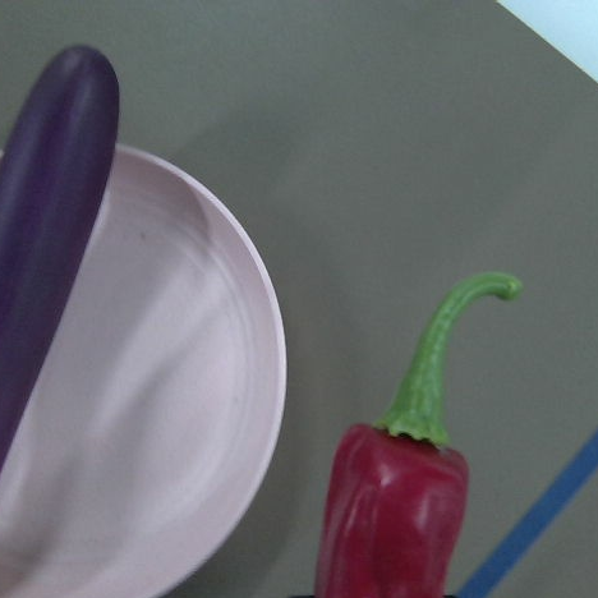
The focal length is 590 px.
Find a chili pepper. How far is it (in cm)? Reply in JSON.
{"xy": [391, 511], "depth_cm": 11.5}
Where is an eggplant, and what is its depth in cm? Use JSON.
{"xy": [30, 281], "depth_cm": 22.6}
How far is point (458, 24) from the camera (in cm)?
29.0
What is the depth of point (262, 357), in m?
0.26
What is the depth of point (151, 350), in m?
0.27
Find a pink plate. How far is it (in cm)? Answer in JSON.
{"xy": [176, 421], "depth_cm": 26.4}
